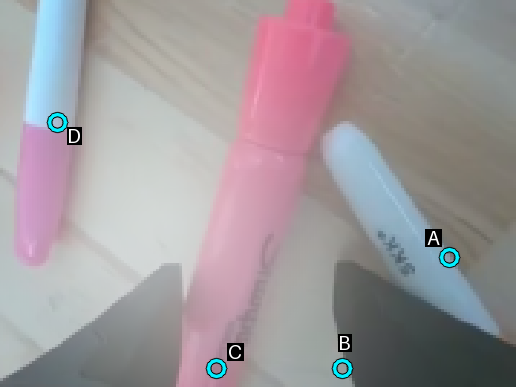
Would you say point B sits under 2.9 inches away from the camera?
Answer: Nope.
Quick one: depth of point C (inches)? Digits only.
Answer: 4.2
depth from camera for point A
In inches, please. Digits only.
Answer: 3.8
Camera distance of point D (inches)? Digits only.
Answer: 4.5
